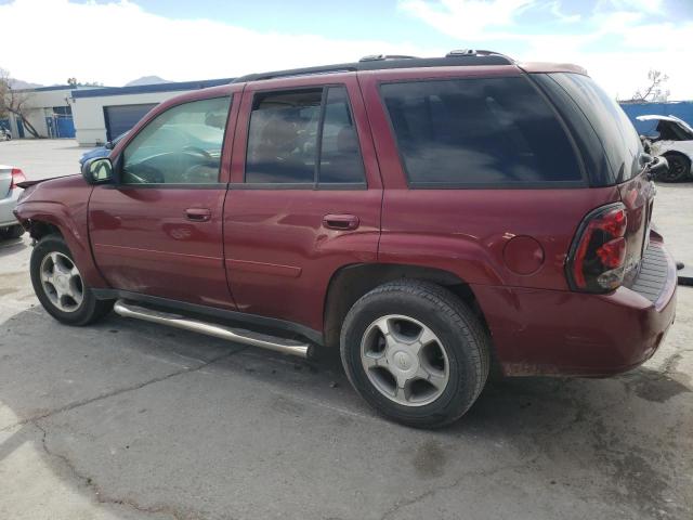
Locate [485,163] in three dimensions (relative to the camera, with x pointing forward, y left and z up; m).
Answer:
(2.56, -0.66, 0.46)

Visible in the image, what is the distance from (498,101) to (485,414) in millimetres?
1698

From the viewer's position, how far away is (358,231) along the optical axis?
2.80 meters

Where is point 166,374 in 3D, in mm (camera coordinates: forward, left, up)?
(3650, 1225, -776)

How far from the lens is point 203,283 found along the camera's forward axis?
3.54 meters

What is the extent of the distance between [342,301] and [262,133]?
1.14m

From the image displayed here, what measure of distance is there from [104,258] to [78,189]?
578 mm

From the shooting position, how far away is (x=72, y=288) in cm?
446

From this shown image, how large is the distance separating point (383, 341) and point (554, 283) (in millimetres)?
1003

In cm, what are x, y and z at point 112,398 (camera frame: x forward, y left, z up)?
(334, 146, -86)

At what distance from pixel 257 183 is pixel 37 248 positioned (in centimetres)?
247

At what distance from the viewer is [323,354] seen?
390cm

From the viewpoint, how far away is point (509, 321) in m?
2.55

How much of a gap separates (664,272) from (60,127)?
70.4 meters

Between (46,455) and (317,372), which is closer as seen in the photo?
(46,455)

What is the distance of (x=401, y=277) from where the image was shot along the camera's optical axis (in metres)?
2.89

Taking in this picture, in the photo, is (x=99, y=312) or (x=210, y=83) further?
(x=210, y=83)

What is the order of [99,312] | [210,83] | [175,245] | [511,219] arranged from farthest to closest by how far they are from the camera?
[210,83] → [99,312] → [175,245] → [511,219]

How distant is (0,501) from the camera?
2455 mm

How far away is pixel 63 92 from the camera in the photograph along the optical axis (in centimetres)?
6306

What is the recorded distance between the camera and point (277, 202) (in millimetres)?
3100

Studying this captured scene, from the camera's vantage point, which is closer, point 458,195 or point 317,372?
point 458,195

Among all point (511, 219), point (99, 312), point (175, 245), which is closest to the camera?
point (511, 219)
